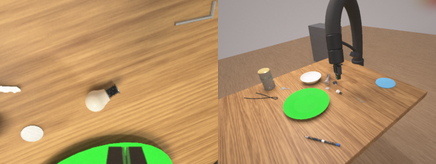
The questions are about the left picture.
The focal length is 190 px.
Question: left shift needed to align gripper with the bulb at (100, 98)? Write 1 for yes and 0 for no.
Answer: 1

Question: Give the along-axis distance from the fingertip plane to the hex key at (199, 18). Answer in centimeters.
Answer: 10.6 centimeters.

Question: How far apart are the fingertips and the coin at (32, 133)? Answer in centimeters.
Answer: 11.9 centimeters.

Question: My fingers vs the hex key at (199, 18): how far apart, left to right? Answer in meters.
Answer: Right: 0.075 meters.

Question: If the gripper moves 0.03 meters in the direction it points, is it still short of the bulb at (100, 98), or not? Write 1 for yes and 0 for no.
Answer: 1

